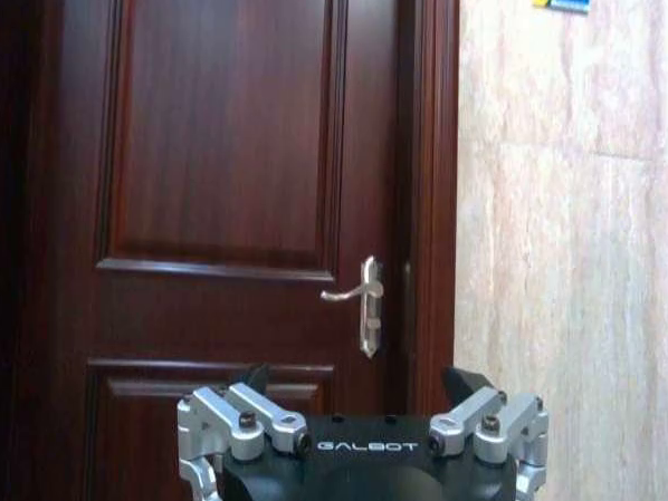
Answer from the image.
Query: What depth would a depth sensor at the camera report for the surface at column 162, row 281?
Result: approximately 68 centimeters
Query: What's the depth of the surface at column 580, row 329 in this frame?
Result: approximately 68 centimeters
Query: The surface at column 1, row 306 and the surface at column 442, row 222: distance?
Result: approximately 76 centimeters
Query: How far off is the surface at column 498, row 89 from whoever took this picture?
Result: approximately 69 centimeters
